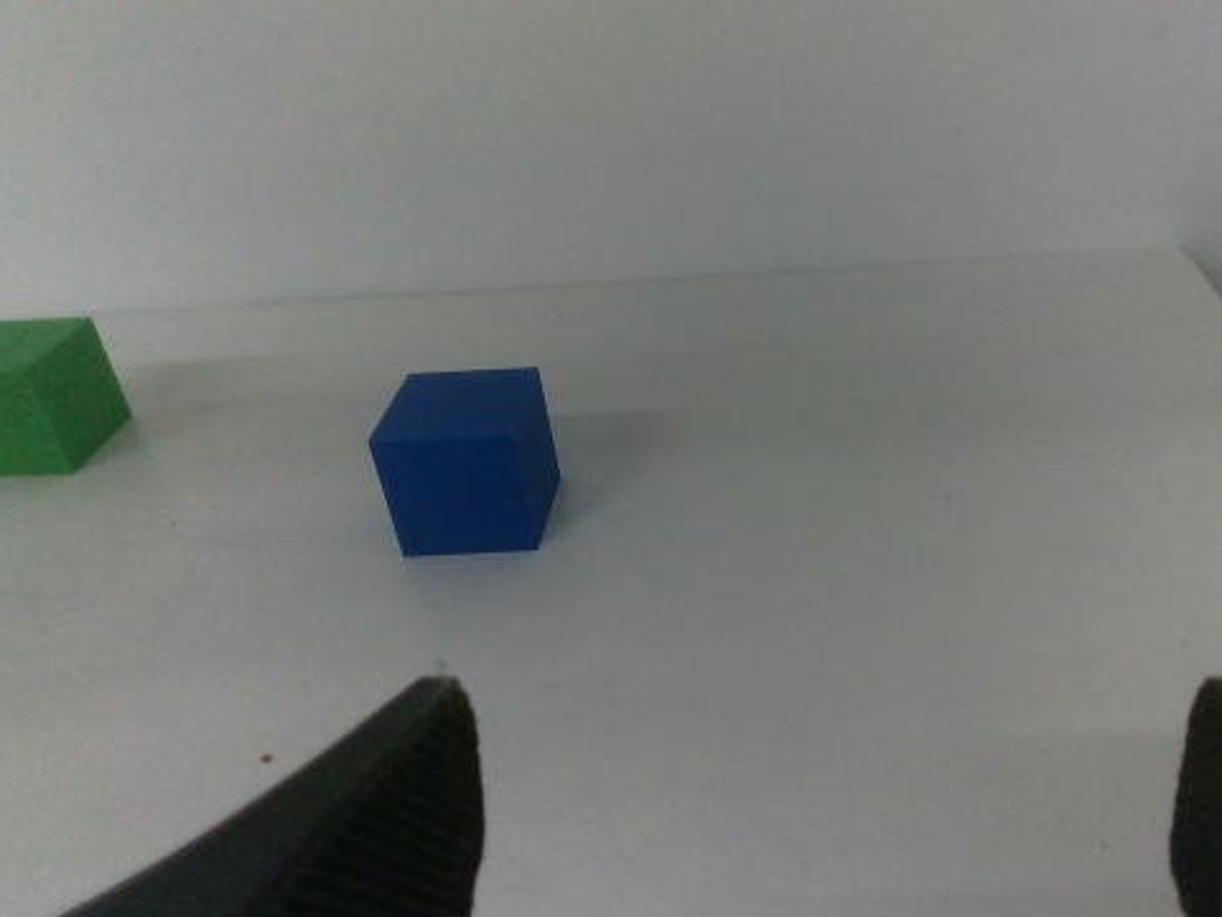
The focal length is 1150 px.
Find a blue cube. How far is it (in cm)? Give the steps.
Pixel: (467, 459)
Opposite edges: (459, 373), (470, 554)
Size in the image = √((470 − 459)² + (554 − 373)²) = 181 px
Actual size ≈ 6.9 cm
Distance from the camera = focal length × actual size ÷ size in the image = 1150 × 6.9 ÷ 181 = 43.8 cm
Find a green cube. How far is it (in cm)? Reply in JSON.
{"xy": [34, 393], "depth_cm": 47.9}
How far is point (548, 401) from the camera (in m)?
0.527
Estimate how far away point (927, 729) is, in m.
0.335
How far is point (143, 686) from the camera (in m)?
0.375
